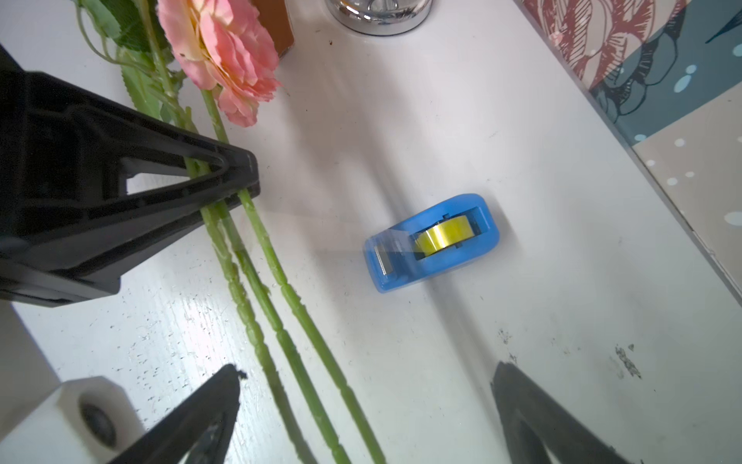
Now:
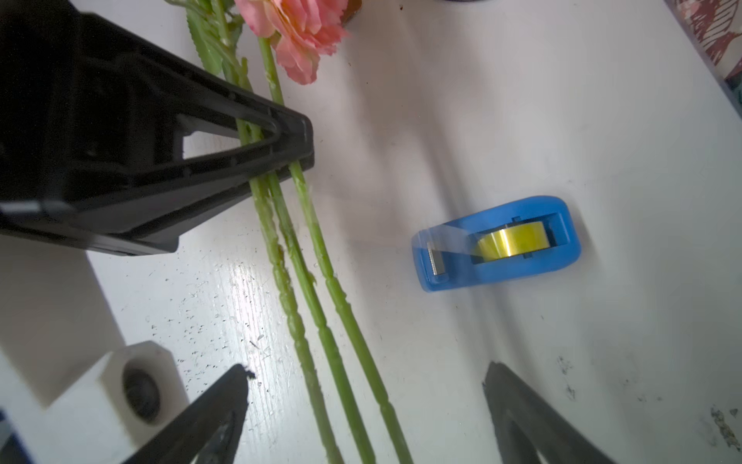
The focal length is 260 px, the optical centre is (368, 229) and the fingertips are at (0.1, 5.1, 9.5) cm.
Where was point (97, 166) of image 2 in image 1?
[50, 202]
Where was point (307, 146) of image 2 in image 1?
[253, 176]
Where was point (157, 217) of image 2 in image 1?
[107, 250]
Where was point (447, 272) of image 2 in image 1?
[395, 270]
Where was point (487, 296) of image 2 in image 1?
[433, 288]
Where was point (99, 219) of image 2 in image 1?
[46, 255]
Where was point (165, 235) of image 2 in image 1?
[110, 272]
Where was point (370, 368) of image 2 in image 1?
[330, 361]
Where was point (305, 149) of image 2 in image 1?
[252, 178]
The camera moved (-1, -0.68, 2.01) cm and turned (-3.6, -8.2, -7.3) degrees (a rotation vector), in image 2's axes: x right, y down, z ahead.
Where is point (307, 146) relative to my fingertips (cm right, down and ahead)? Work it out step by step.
Same point in image 1: (253, 176)
Lens distortion: small
Without the rotation = (253, 176) rotated by (3.6, 8.2, 7.3) degrees = (302, 150)
Shift in x = 302 - 307 = -5 px, too small to triangulate
Depth ≈ 11.0 cm
Right of the camera ≈ -2.6 cm
Down from the camera ≈ -3.2 cm
Offset = (right, down, depth) - fingertips = (-2.6, -3.2, 11.0) - (0.1, 5.1, 9.5) = (-2.7, -8.3, 1.5) cm
Between the fingers? no
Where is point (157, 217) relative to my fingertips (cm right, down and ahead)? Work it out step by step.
Same point in image 1: (107, 250)
Lens distortion: small, but non-square pixels can throw off triangulation
Depth ≈ 10.7 cm
Right of the camera = (x - centre x) · depth / focal length = (157 - 368) · 10.7 / 260 = -8.7 cm
Down from the camera = (y - centre y) · depth / focal length = (217 - 229) · 10.7 / 260 = -0.5 cm
Offset = (right, down, depth) - fingertips = (-8.7, -0.5, 10.7) - (0.1, 5.1, 9.5) = (-8.8, -5.6, 1.2) cm
Between the fingers? no
